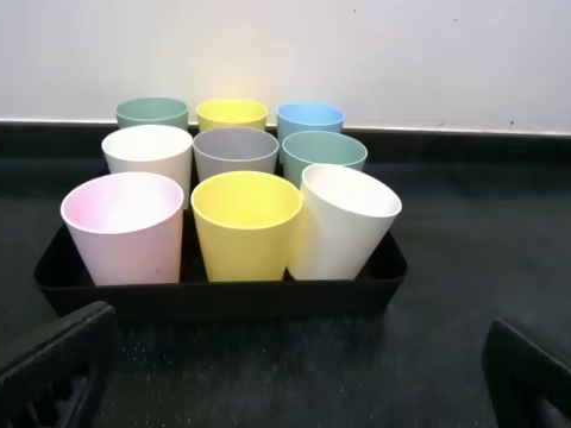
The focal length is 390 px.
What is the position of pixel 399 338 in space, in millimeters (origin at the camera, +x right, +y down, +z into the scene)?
(82, 90, 278)

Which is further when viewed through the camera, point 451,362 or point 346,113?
point 346,113

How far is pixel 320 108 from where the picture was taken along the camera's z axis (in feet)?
1.436

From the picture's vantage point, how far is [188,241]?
13.11 inches

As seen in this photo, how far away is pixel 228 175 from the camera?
0.280 meters

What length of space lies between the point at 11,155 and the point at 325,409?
18.75 inches

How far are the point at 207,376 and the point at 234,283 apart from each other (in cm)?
6.0

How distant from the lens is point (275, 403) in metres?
0.230

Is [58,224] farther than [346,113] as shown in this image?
No

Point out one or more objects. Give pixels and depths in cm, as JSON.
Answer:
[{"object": "tilted white cup", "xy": [343, 222], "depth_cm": 25.2}, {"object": "black tray", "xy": [220, 295], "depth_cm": 26.1}]

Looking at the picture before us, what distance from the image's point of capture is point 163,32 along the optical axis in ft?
1.331

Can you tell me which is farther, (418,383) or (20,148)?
(20,148)

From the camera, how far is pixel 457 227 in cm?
40.5

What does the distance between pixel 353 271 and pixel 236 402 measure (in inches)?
4.66

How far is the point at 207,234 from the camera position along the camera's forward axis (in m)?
0.248

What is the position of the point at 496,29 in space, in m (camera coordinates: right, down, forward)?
(0.246, -0.216, 0.450)

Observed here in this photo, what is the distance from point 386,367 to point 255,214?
0.143 m

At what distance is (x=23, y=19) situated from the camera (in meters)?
0.392
